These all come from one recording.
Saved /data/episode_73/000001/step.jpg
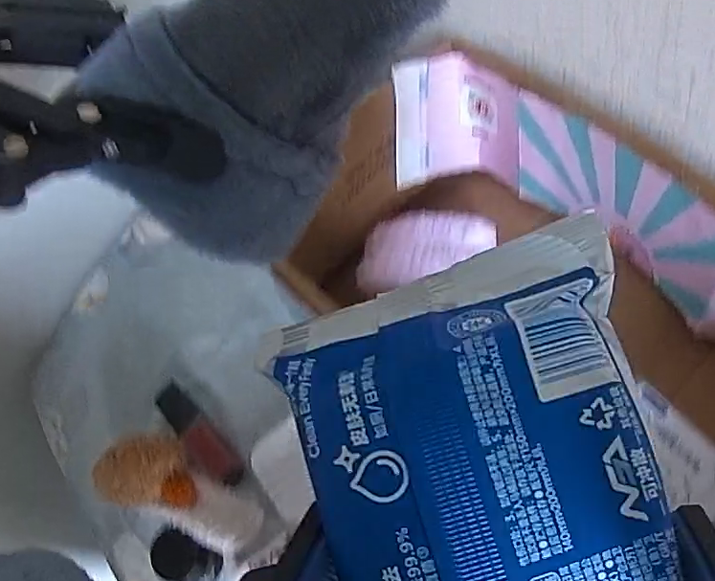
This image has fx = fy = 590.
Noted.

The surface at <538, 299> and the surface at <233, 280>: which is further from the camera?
The surface at <233, 280>
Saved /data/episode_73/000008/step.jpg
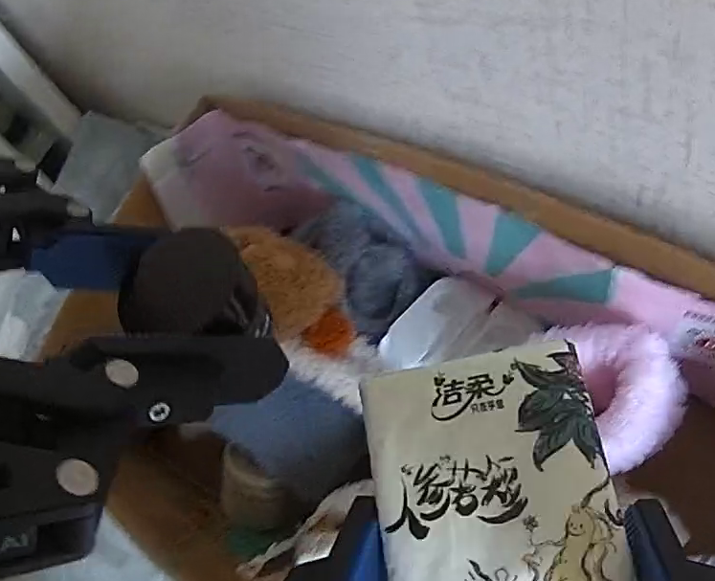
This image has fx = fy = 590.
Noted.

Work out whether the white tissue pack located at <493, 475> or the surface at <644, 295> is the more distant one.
The surface at <644, 295>
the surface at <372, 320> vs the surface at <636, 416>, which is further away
The surface at <372, 320>
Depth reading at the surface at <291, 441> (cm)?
Approx. 22.7 cm
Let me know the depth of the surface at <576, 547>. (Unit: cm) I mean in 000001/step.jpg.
Approx. 8.5 cm
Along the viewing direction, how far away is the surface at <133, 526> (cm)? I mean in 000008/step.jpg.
Approx. 20.1 cm
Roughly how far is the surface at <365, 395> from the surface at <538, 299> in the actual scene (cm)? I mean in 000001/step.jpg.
Approx. 3.7 cm
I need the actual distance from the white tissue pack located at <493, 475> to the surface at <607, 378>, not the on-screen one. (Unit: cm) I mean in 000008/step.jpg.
Approx. 9.2 cm
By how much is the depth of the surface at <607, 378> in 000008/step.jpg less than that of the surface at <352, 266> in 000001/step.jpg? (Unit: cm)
21.0 cm
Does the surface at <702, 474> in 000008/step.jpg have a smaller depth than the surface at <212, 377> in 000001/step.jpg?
Yes
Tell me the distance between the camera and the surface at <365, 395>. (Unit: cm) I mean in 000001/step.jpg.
Approx. 10.7 cm
